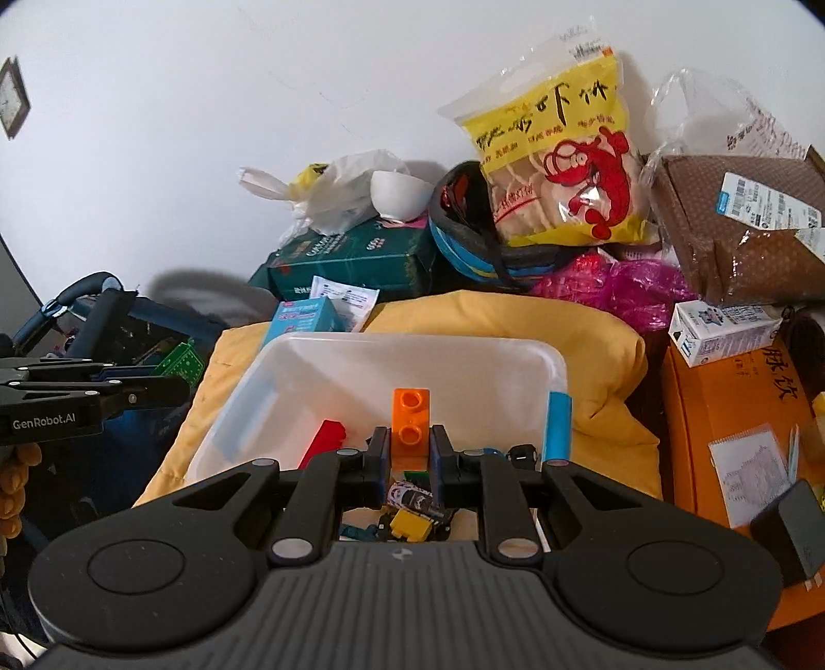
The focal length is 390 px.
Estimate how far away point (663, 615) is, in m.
0.035
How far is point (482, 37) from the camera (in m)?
0.409
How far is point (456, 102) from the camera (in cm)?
48.9
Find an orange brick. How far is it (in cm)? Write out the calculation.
Location: (410, 423)
Opposite edges: (409, 470), (411, 389)
Apparent span = √((411 - 409)² + (470 - 389)²) = 81 px
Real span ≈ 3.0 cm
Distance = focal length × real span / apparent span = 390 × 3.0 / 81 = 14.4 cm
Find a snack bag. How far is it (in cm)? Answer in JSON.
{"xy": [562, 155], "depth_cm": 39.1}
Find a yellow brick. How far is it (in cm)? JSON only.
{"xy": [410, 526], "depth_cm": 31.6}
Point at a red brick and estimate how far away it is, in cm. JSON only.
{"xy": [325, 438], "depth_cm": 41.3}
